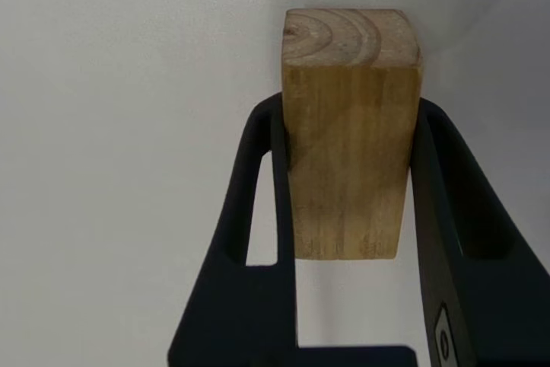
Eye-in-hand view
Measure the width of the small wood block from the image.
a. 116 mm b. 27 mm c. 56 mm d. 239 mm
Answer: b. 27 mm
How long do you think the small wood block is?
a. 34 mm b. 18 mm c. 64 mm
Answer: c. 64 mm
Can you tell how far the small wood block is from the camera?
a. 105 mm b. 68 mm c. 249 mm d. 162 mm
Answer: a. 105 mm
